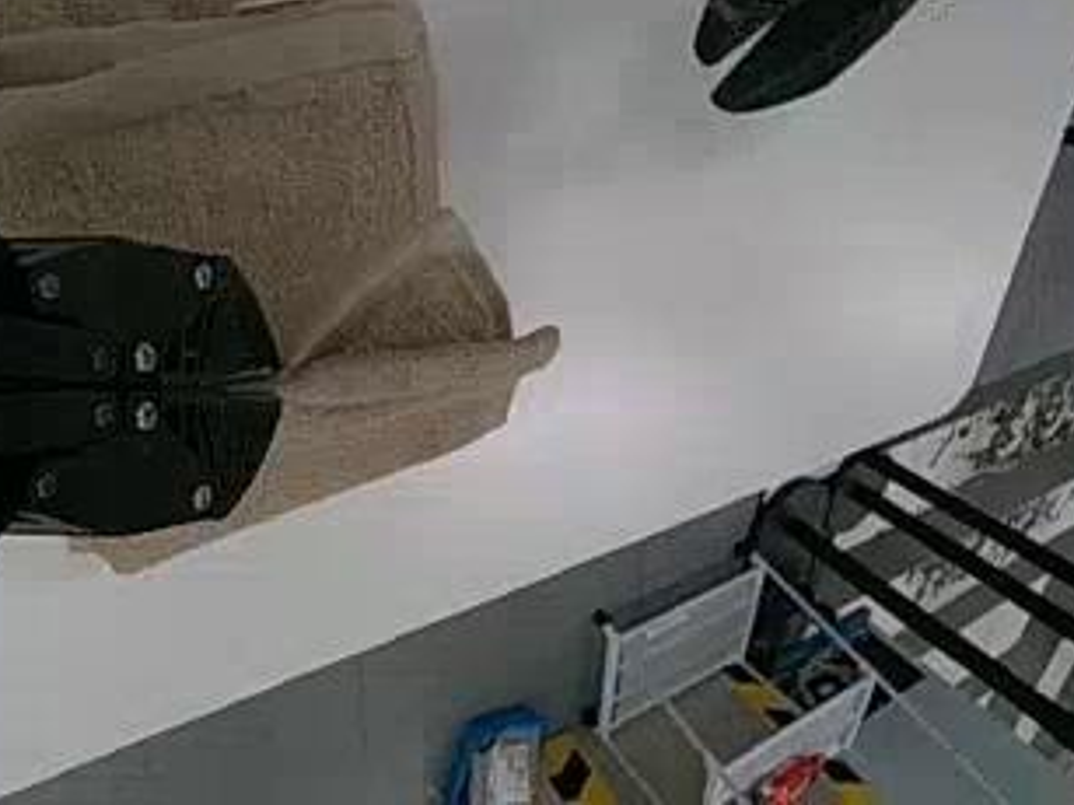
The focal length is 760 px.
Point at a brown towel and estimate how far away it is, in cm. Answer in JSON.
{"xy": [225, 134], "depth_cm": 27.4}
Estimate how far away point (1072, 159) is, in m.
2.252
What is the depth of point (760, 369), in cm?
52.9
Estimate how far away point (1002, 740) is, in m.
2.203
